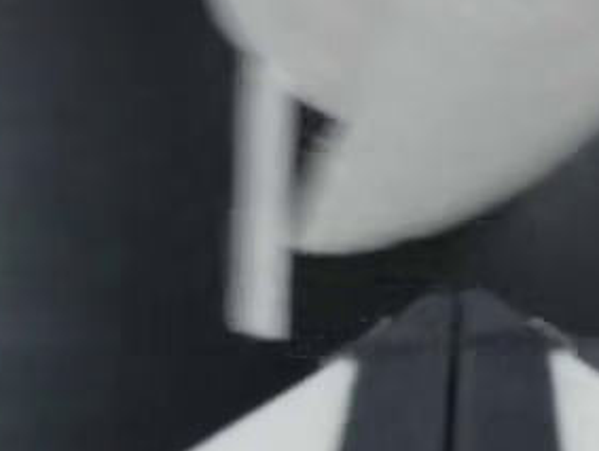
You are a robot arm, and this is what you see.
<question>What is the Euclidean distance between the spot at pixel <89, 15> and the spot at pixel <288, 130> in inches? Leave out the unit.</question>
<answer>2.7</answer>
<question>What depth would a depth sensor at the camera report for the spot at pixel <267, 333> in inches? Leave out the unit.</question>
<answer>16.0</answer>
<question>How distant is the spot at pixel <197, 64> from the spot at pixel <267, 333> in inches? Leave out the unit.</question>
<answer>3.4</answer>
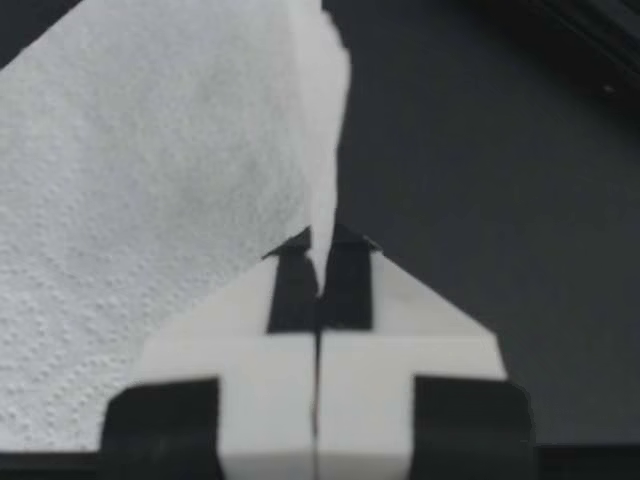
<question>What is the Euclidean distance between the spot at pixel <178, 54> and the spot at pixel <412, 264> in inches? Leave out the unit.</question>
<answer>3.6</answer>
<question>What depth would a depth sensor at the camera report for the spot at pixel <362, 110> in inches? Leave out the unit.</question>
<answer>7.7</answer>
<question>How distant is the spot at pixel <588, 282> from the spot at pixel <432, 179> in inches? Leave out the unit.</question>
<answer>2.4</answer>
